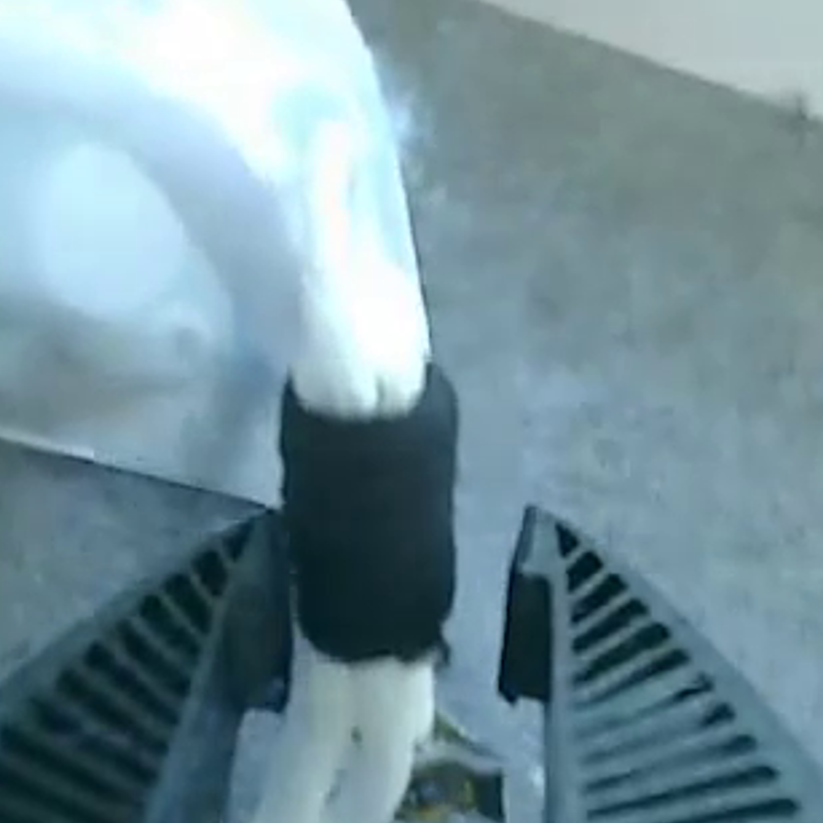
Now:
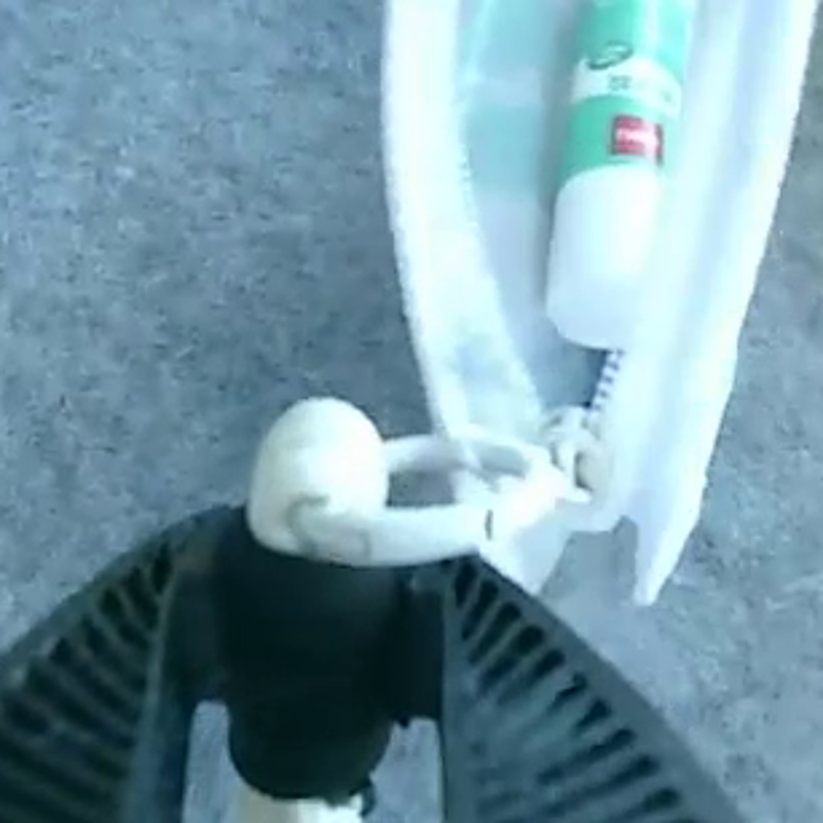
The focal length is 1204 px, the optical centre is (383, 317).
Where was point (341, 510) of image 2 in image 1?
moved
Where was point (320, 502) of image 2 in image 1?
moved
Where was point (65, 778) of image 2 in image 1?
on the gripper
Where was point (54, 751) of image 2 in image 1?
on the gripper
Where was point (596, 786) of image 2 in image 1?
on the gripper
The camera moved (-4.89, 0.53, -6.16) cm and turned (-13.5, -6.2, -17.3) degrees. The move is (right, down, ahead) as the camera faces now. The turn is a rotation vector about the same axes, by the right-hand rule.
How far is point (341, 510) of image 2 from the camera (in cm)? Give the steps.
In image 1: it moved, so can't triangulate
Estimated depth ≈ 11.4 cm
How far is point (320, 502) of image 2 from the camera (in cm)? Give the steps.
In image 1: it moved, so can't triangulate
Estimated depth ≈ 11.3 cm
